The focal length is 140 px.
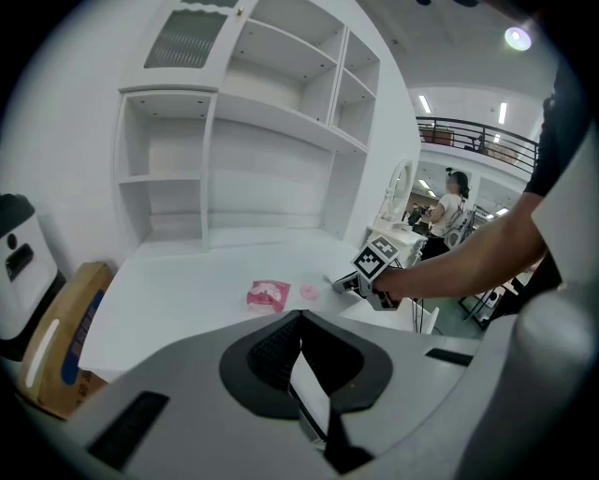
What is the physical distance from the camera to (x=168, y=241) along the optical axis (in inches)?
17.22

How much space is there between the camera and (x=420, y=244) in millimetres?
1468

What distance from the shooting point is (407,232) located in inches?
61.72

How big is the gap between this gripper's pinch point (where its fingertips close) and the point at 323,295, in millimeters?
291

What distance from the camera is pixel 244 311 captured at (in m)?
0.281

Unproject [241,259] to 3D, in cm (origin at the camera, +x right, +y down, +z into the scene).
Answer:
(-19.5, 6.0, 46.0)

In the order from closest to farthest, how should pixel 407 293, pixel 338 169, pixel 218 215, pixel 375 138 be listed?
pixel 407 293
pixel 218 215
pixel 338 169
pixel 375 138

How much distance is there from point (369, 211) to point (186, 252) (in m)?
1.447

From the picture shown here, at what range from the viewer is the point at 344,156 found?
29.19 inches

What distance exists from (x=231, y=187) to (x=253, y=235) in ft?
0.846

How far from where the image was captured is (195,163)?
480mm

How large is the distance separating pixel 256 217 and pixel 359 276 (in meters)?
0.598

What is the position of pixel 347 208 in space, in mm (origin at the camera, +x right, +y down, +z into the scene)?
(284, -191, 781)

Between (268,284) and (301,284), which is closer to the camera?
(268,284)

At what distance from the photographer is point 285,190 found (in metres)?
0.760

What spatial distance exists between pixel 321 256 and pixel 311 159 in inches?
21.88

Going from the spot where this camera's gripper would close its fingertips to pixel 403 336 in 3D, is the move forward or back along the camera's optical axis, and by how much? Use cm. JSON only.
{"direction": "back", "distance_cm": 5.7}

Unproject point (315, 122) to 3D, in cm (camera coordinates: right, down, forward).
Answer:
(6.5, -44.4, 43.3)

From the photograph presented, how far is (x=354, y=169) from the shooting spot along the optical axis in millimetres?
707

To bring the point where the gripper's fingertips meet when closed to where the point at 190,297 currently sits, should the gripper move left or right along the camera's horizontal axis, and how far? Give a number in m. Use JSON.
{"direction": "left", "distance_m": 0.260}

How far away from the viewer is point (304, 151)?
2.320ft

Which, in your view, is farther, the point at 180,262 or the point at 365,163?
the point at 365,163

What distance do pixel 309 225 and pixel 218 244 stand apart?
594mm

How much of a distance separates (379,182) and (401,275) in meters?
1.281

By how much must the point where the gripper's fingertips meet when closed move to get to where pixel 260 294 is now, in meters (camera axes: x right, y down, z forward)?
(-0.091, 0.064, 0.185)

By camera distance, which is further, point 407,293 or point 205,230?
point 205,230

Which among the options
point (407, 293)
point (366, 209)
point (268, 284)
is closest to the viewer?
point (407, 293)
